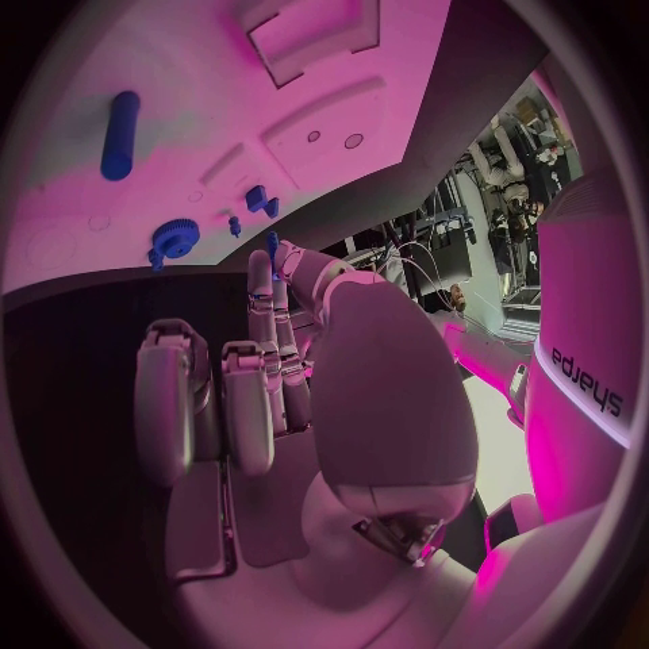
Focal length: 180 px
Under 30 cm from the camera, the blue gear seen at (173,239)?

Yes.

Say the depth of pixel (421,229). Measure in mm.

Pixel (421,229) sits about 1227 mm away.

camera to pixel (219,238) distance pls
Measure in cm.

25.8 cm or so.

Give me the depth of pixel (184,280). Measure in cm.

32.9 cm.

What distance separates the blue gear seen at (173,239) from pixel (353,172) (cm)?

roughly 25.2 cm

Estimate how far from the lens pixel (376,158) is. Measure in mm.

211 mm from the camera.

